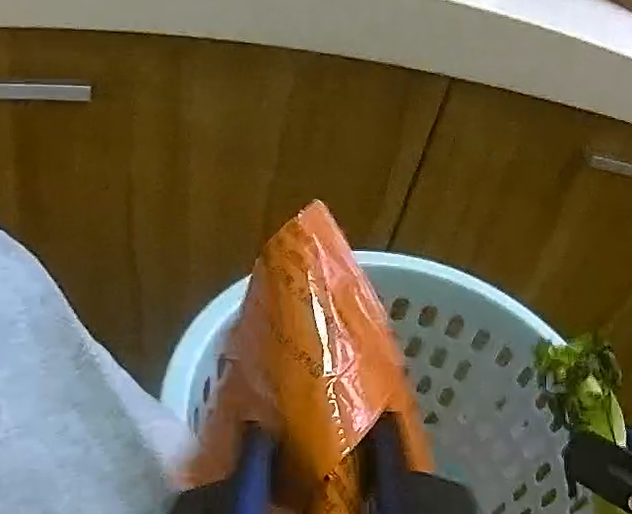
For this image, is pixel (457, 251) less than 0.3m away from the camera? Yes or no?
no

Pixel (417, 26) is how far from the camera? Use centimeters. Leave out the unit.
33.8

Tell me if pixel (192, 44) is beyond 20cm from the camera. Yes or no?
yes

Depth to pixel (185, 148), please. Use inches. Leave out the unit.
15.5

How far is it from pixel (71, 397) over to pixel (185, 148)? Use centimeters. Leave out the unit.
22.0

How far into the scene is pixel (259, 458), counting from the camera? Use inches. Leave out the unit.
3.9

